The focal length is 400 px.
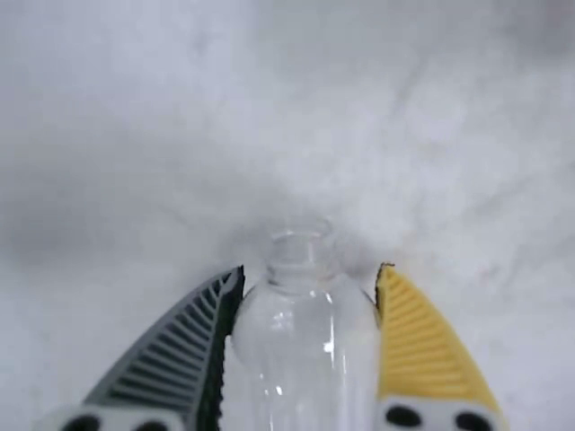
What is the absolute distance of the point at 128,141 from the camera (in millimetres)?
115

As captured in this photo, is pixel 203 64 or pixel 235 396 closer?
pixel 203 64

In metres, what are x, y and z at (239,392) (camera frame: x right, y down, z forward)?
(-0.017, 0.062, 0.144)

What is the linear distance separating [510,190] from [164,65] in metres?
0.10

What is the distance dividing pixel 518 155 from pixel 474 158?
13 millimetres

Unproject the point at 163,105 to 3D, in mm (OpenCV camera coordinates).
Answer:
(-35, -31, 112)

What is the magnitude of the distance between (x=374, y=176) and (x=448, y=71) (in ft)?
0.11

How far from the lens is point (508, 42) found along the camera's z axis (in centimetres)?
10.7

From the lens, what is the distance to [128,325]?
137mm

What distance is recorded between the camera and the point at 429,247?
12.8 centimetres

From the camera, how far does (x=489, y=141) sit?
116 mm

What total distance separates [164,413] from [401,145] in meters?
0.09

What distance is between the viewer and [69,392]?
0.15 metres

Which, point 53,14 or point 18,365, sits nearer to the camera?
point 53,14

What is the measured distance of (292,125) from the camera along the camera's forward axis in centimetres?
11.4

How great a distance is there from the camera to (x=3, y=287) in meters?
0.13

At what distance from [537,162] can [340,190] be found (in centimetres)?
5.7

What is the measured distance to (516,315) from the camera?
0.14m

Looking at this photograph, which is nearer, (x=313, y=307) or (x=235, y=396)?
(x=313, y=307)

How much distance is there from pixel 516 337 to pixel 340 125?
96 millimetres

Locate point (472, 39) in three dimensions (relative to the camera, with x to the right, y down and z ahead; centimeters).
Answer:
(4.8, -4.6, 10.7)
